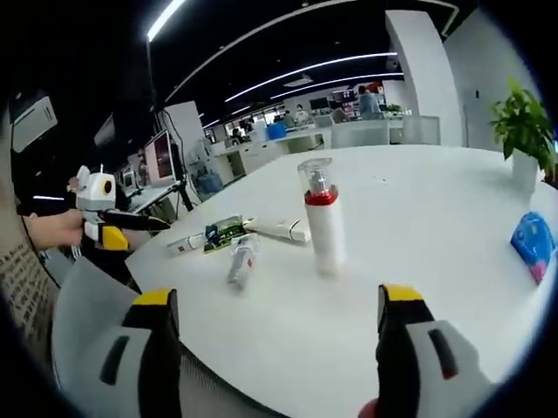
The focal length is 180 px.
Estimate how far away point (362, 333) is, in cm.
15.7
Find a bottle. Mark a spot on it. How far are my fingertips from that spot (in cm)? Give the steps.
Where the fingertips would meet: at (292, 283), depth ≈ 12.8 cm
Bottle: at (323, 202), depth ≈ 20.8 cm
Ahead = object depth − fingertip depth = 20.8 − 12.8 = 8.0 cm
Right of the fingertips ≈ 4.1 cm
Down from the fingertips ≈ -6.2 cm
Straight-line distance = √(ahead² + right² + down²) = √(8.0² + 4.1² + (-6.2)²) = 10.9 cm
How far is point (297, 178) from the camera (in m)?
0.71
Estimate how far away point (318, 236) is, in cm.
23.5
